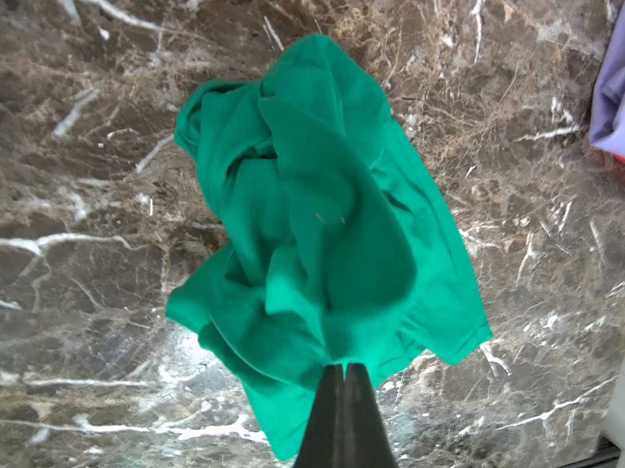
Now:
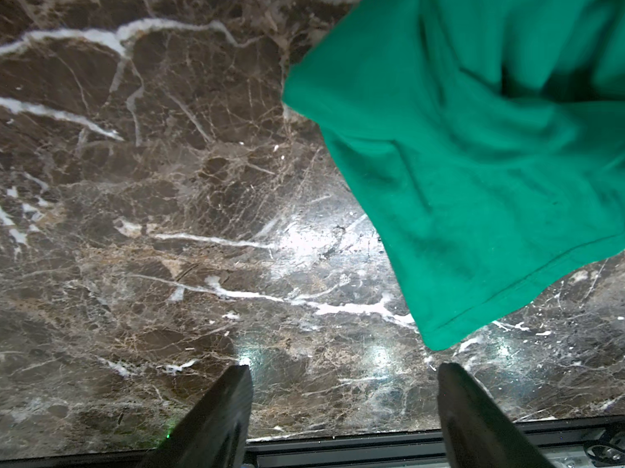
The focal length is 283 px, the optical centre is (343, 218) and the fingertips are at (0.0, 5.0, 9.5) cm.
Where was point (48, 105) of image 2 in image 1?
out of view
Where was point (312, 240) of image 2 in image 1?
[179, 375]
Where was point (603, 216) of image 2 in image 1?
[388, 346]
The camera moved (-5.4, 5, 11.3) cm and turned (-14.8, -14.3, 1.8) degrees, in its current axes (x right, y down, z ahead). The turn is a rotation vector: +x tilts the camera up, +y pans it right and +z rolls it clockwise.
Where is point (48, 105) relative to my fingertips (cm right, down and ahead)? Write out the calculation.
Match in image 1: out of view, so can't triangulate
Depth by eye ≈ 15.4 cm
Right of the camera ≈ -16.1 cm
Down from the camera ≈ -5.8 cm
From the fingertips = (right, down, depth) - fingertips = (-16.1, -5.8, 15.4) - (0.0, 5.0, 9.5) = (-16.1, -10.8, 5.9) cm
Between the fingers? no
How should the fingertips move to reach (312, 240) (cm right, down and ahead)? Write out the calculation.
Match in image 1: (179, 375)
Lens distortion: small, but non-square pixels can throw off triangulation
Depth by eye ≈ 20.2 cm
Right of the camera = (x - centre x) × depth / focal length = (312 - 343) × 20.2 / 283 = -2.2 cm
Down from the camera = (y - centre y) × depth / focal length = (240 - 218) × 20.2 / 283 = 1.6 cm
From the fingertips = (right, down, depth) - fingertips = (-2.2, 1.6, 20.2) - (0.0, 5.0, 9.5) = (-2.2, -3.4, 10.7) cm
Between the fingers? no
